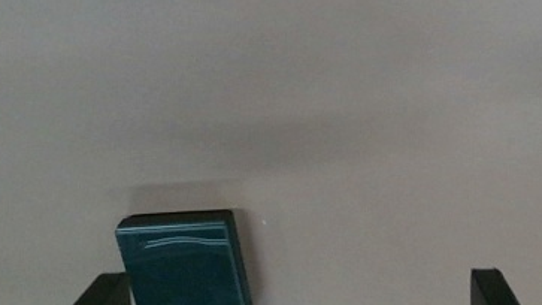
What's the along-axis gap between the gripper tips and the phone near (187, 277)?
That'd be 17.9 cm.
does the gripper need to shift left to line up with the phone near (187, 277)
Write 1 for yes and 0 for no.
1
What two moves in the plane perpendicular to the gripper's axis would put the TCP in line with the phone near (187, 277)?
You'd move 8.0 cm left and 8.7 cm down.
